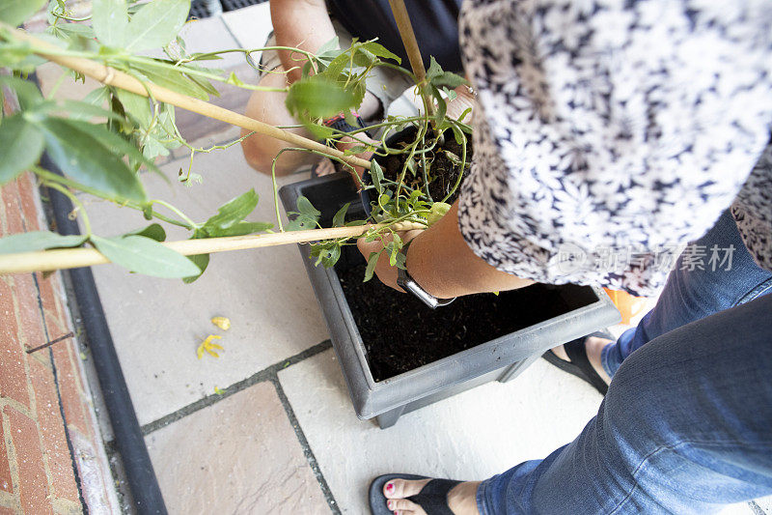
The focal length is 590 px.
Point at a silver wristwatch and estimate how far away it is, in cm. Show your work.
Pixel: (417, 287)
Edge pixels: (400, 269), (437, 306)
Apparent size = √((437 - 400)² + (306 - 269)²) = 52 px
Real size ≈ 5.2 cm
Depth = focal length · real size / apparent size = 590 · 5.2 / 52 = 59.0 cm
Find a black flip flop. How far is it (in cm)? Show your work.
Pixel: (580, 361)
Edge pixels: (549, 350), (608, 386)
Apparent size = √((608 - 549)² + (386 - 350)²) = 69 px
Real size ≈ 10.7 cm
Depth = focal length · real size / apparent size = 590 · 10.7 / 69 = 91.5 cm
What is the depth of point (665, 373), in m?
0.501
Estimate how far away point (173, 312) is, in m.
0.929
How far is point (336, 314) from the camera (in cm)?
67.6
